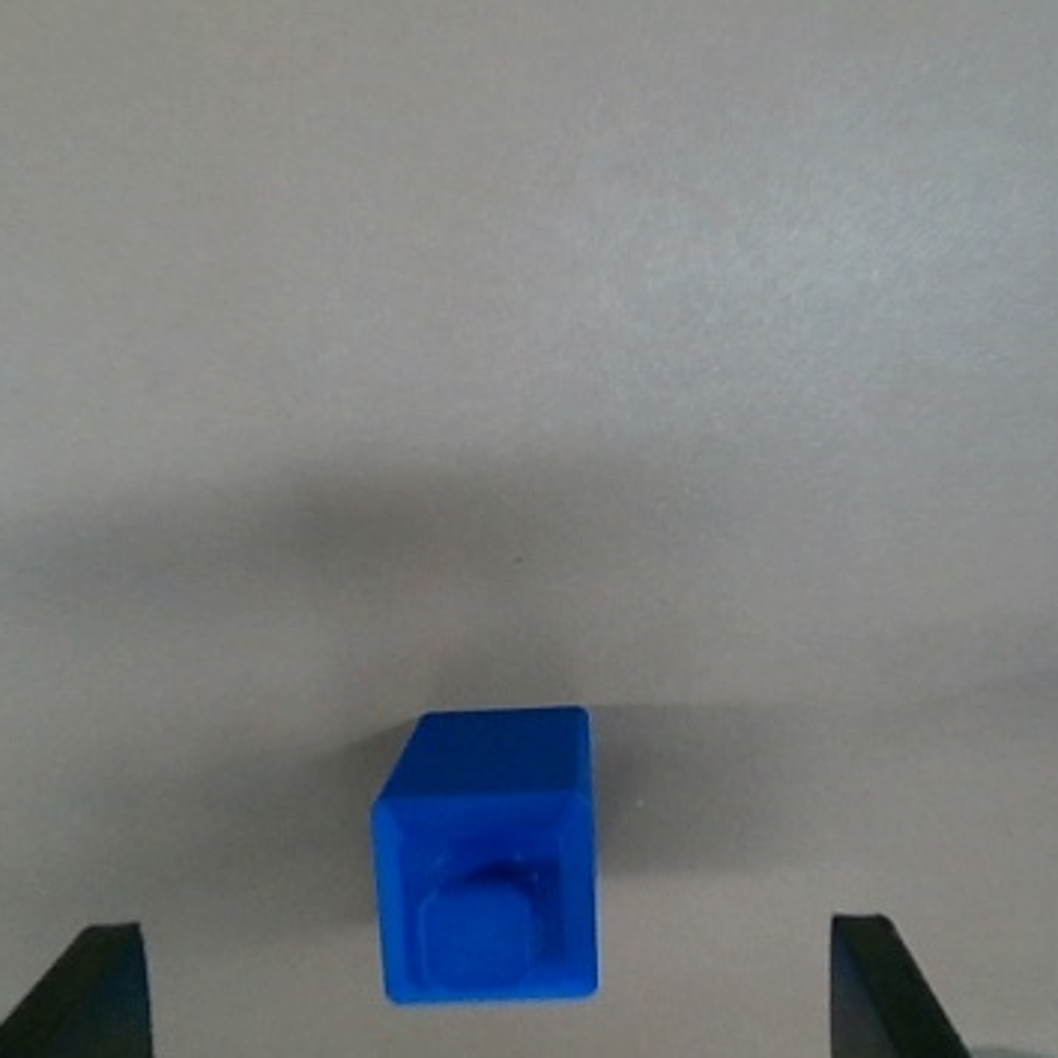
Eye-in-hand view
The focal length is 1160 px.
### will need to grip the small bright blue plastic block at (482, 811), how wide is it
5 cm

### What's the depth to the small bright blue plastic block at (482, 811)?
24 cm

